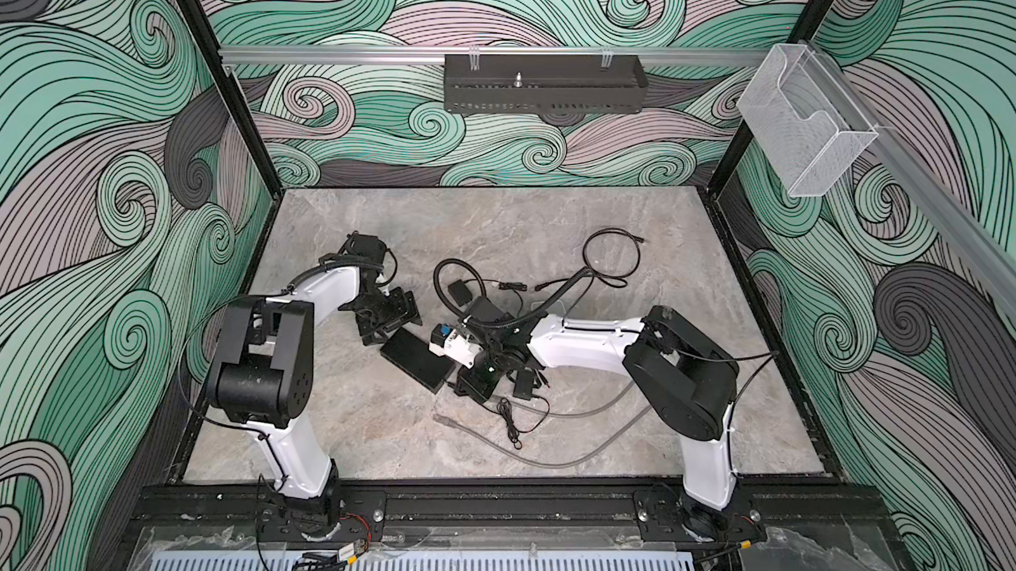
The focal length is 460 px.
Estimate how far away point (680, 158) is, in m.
1.241
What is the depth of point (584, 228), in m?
1.170
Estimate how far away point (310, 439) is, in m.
0.605
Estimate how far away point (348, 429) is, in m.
0.844
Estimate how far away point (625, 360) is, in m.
0.512
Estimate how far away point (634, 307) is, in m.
1.015
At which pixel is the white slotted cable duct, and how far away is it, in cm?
(526, 566), 70.8 cm
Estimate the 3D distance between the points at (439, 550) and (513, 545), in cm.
11.5
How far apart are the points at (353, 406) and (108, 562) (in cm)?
40.6
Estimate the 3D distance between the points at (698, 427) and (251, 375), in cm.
48.2
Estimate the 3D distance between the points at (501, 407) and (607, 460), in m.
0.205
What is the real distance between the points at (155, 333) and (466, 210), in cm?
70.6
